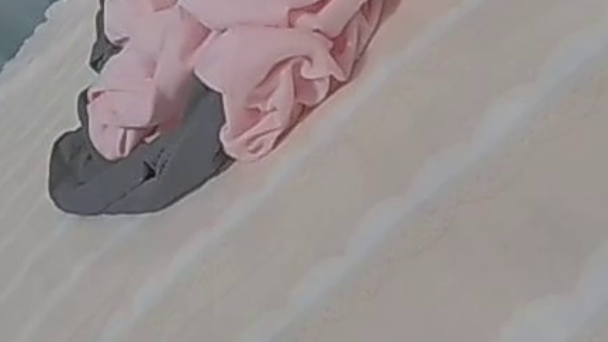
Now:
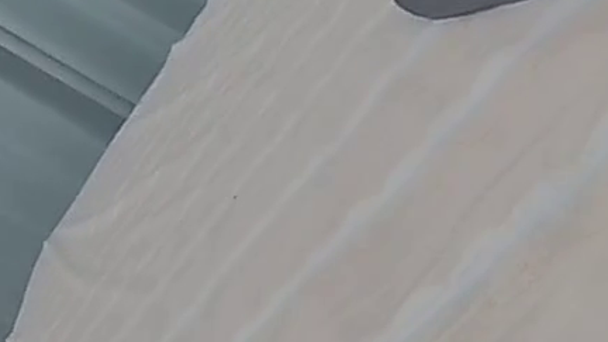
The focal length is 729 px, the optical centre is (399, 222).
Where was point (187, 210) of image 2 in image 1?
out of view
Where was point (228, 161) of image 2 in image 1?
out of view
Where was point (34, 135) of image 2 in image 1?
out of view
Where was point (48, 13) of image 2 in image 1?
out of view
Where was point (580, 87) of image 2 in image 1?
[107, 296]
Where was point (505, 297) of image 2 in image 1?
out of view
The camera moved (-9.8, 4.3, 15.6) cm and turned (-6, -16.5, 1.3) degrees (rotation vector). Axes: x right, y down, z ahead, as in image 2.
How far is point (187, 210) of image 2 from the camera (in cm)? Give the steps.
In image 1: out of view, so can't triangulate
Depth by eye ≈ 56.6 cm
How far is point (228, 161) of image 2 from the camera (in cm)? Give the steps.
In image 1: out of view, so can't triangulate
Depth by eye ≈ 54.0 cm
